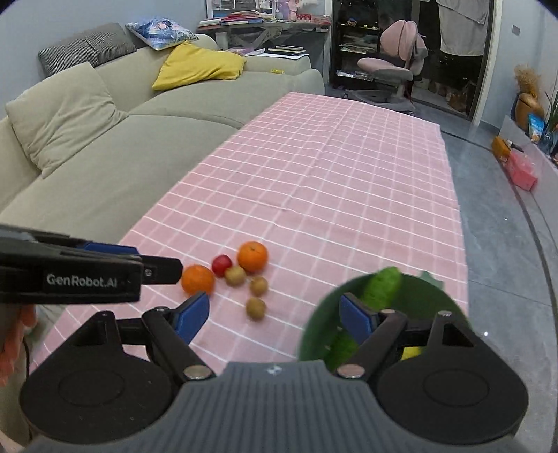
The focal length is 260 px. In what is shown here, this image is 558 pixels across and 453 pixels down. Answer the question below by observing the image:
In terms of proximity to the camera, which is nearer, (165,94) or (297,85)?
(165,94)

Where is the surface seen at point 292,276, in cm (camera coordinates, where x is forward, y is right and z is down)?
(36.7, 2.4, 5.9)

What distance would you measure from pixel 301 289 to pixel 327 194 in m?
0.216

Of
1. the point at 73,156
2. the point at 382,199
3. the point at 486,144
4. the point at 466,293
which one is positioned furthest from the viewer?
the point at 486,144

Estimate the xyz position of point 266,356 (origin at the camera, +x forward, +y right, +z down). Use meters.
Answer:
(0.287, -0.011, 0.145)

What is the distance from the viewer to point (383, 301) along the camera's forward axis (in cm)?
23.6

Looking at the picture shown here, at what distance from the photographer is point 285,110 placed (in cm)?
80.1

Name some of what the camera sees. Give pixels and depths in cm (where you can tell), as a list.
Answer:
- yellow fruit [412,352]
- green bowl [432,296]: 25.6 cm
- yellow cushion [198,66]: 107.2 cm
- pink chair [390,70]: 159.7 cm
- pink checked tablecloth [314,181]: 51.7 cm
- beige sofa [104,163]: 59.7 cm

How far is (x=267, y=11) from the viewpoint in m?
1.683

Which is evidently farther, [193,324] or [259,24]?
[259,24]

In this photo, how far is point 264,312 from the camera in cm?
31.3

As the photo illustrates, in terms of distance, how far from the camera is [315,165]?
559 millimetres

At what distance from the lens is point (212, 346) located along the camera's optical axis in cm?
29.4

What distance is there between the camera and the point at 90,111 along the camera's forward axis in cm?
70.3

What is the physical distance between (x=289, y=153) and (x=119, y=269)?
54.6cm

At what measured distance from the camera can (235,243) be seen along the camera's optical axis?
16.10 inches

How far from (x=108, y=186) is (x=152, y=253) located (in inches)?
10.89

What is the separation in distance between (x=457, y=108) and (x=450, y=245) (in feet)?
10.080
